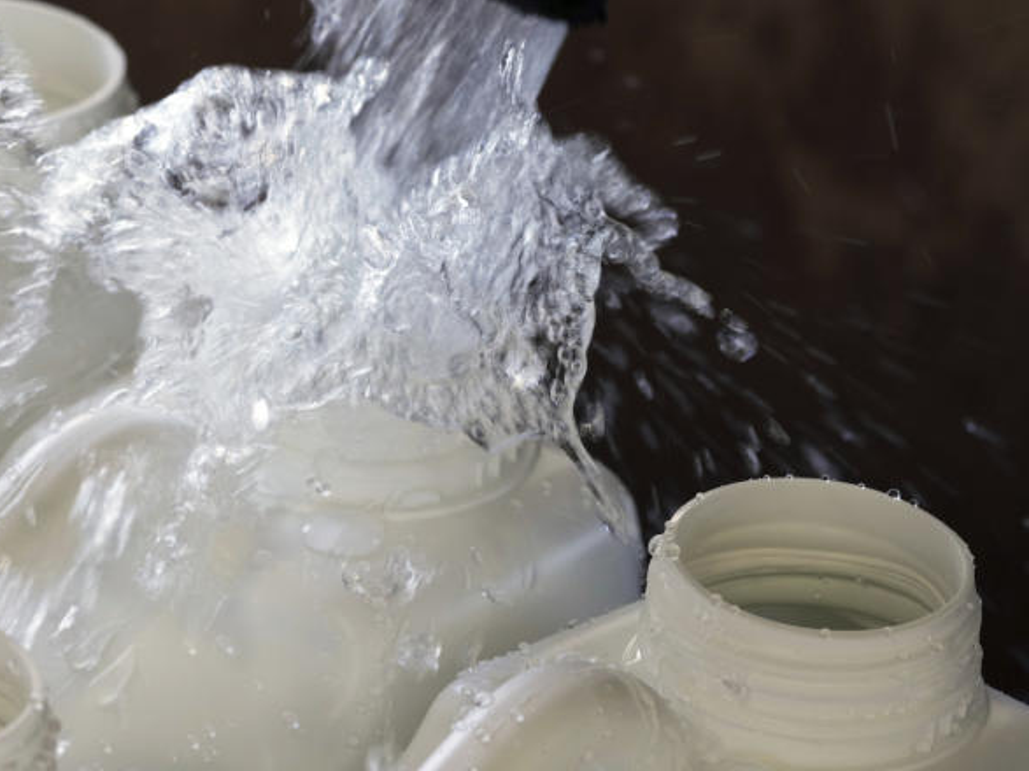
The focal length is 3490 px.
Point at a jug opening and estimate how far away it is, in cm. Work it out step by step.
Position in the image: (823, 554)
Edges: (672, 533), (970, 575)
Size in pixels = √((970 - 672)² + (575 - 533)²) = 301 px
Real size ≈ 5.0 cm
Depth = focal length · real size / size in pixels = 3490 · 5.0 / 301 = 58.0 cm
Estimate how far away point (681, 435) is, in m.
0.804
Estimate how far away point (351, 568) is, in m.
0.600
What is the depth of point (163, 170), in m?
0.677
